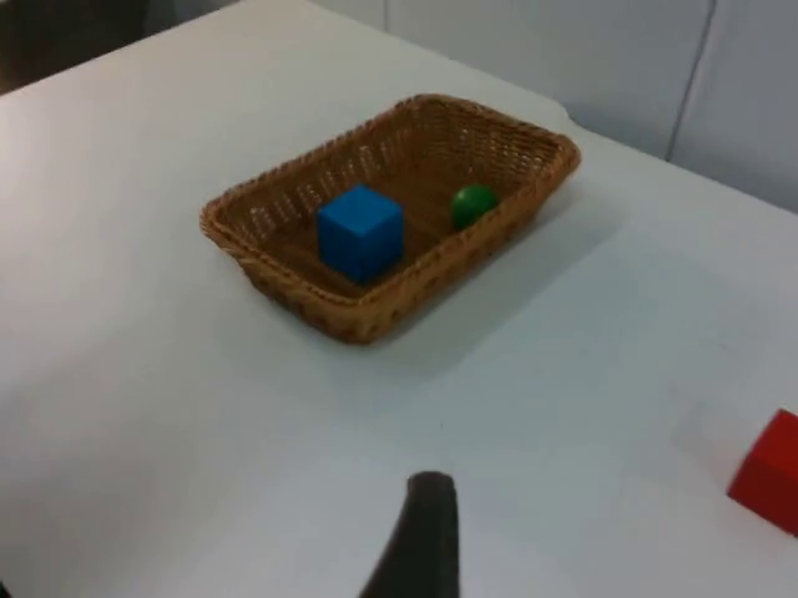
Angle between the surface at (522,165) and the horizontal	73 deg
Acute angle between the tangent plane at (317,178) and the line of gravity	19 deg
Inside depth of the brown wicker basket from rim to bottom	5.2 centimeters
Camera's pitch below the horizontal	43 deg
